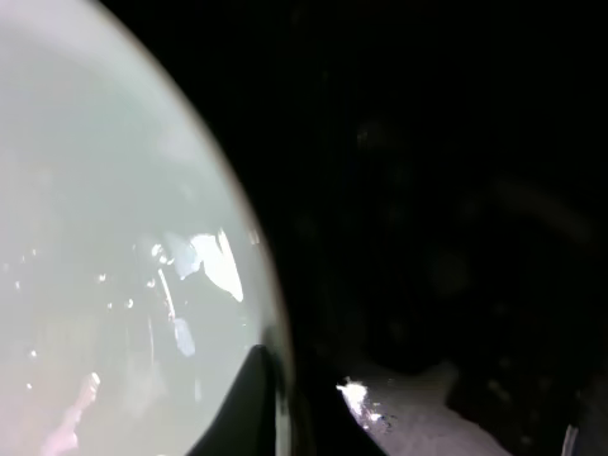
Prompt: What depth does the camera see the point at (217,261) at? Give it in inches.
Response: 3.8in

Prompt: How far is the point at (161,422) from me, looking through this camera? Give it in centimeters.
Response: 11.2cm

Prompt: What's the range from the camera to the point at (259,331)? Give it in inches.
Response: 3.9in

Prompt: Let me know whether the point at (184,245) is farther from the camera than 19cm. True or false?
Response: False

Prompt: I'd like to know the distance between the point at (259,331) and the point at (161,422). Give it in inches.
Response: 1.7in

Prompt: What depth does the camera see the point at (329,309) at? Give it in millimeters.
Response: 96mm

